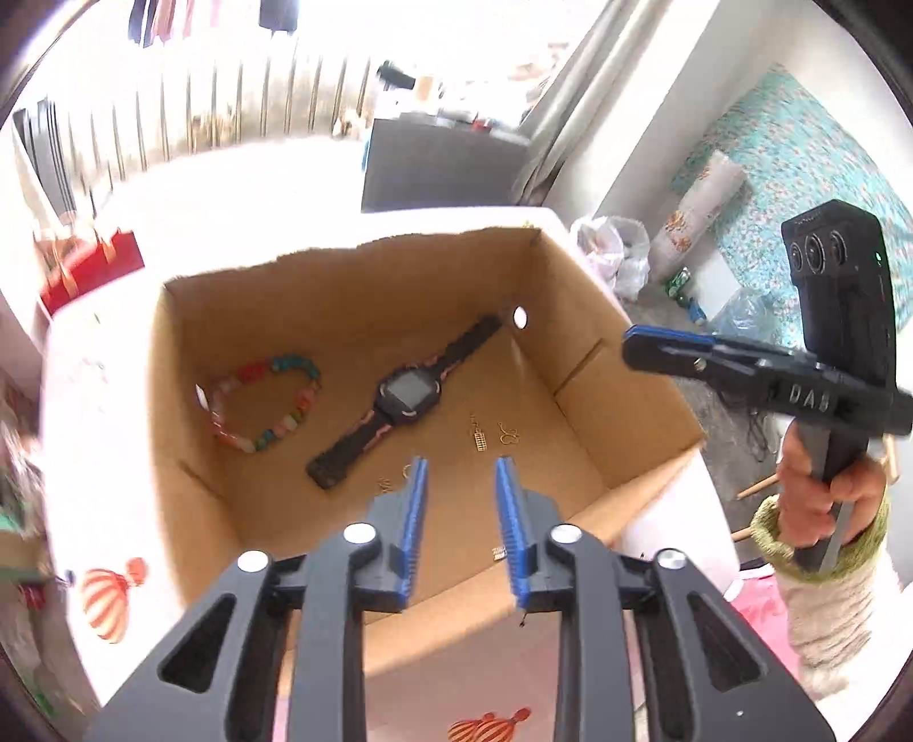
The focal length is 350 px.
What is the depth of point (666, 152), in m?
1.14
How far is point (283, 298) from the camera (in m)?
0.20
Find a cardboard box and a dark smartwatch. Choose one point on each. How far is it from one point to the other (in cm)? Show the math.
Cardboard box: pixel (606, 434), depth ≈ 26.1 cm
Dark smartwatch: pixel (410, 390), depth ≈ 25.1 cm
Offset in the image plane ≈ 15.7 cm
Depth offset = 26.1 - 25.1 = 1.0 cm
Distance = √(offset in the image plane² + depth offset²) = √(15.7² + 1.0²) = 15.7 cm
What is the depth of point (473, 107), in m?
0.99
